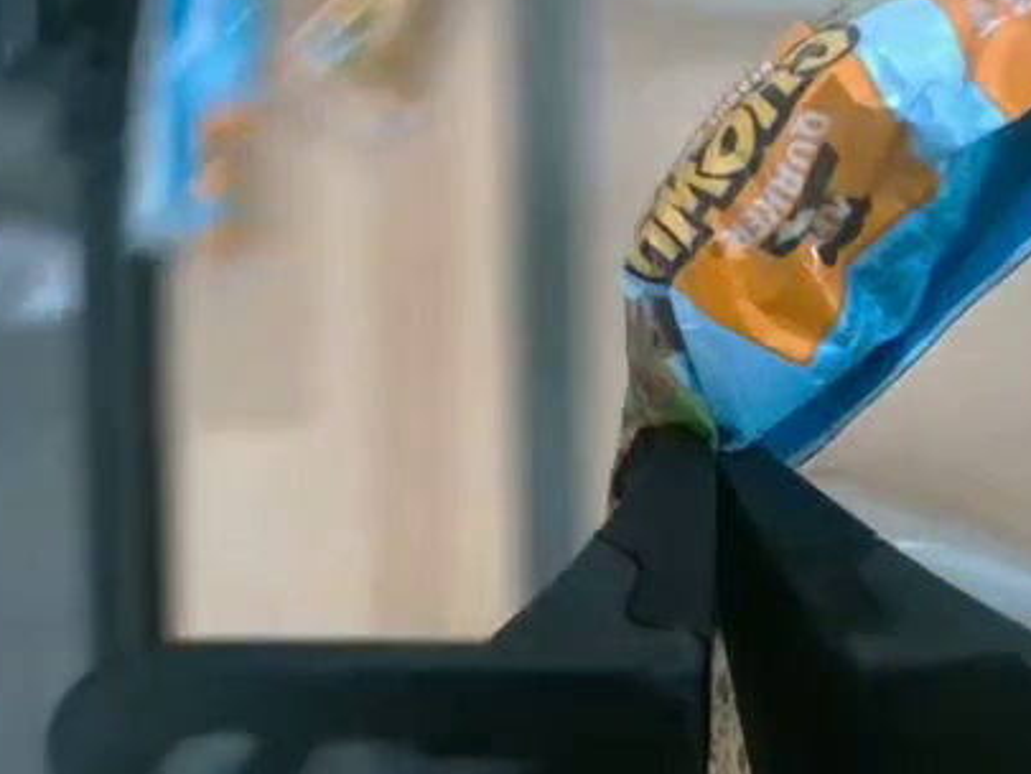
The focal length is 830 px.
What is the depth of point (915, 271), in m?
0.094
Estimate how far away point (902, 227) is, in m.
0.092
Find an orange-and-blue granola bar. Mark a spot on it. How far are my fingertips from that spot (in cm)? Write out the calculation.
Where the fingertips would meet: at (692, 477), depth ~ 10.9 cm
Orange-and-blue granola bar: at (869, 210), depth ~ 9.2 cm
Ahead = object depth - fingertip depth = 9.2 - 10.9 = -1.7 cm
Right of the fingertips ~ 1.8 cm
Down from the fingertips ~ -3.2 cm
Total distance = sqrt(ahead**2 + right**2 + down**2) = sqrt((-1.7)**2 + 1.8**2 + (-3.2)**2) = 4.0 cm
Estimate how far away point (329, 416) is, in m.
0.284
